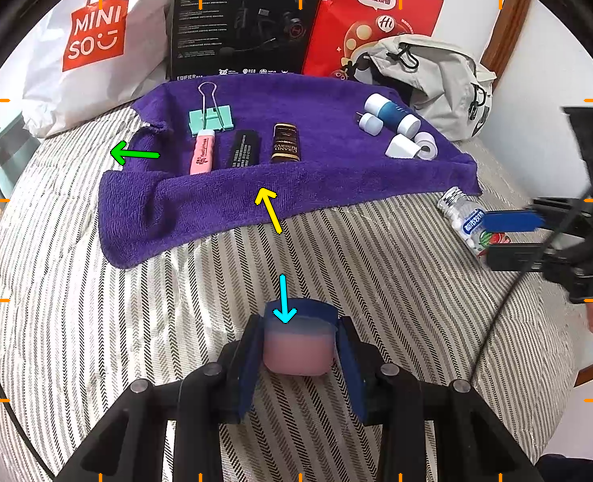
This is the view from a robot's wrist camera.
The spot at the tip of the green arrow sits 0.192 m from the camera.
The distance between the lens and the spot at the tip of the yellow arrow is 0.149 m.
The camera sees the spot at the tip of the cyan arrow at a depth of 0.106 m.
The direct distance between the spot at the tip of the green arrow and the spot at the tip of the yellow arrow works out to 0.186 m.
